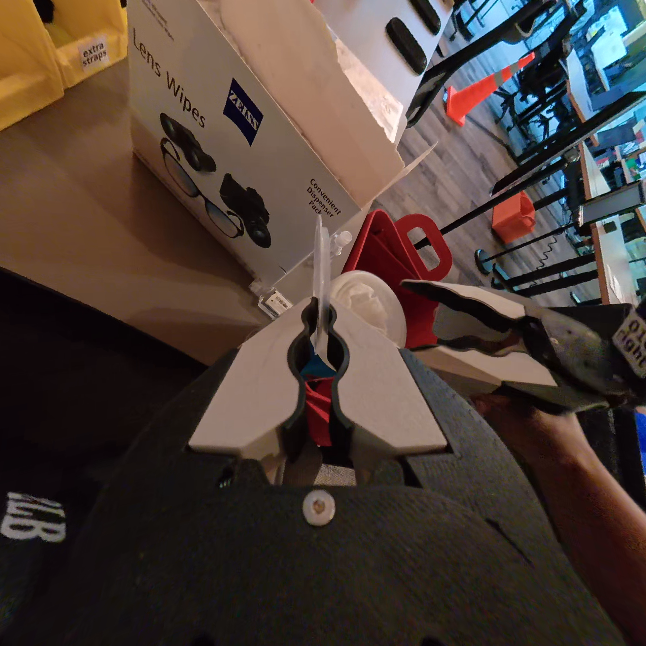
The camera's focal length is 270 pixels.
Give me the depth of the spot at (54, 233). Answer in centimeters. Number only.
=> 28.4
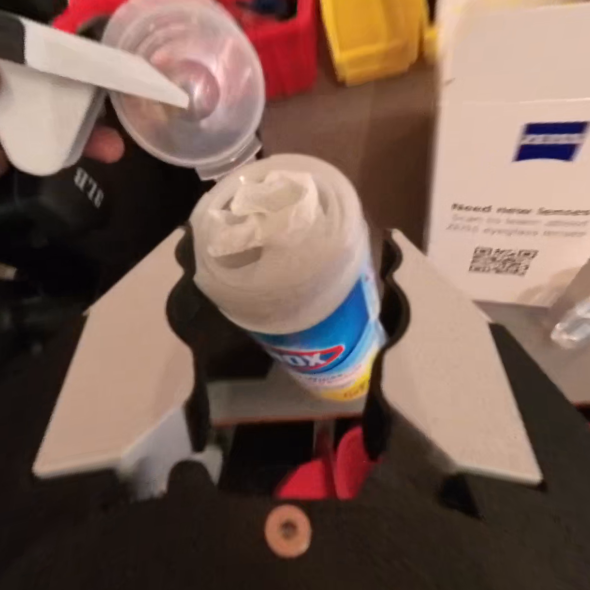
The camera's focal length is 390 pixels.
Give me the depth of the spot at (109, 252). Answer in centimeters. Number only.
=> 30.5
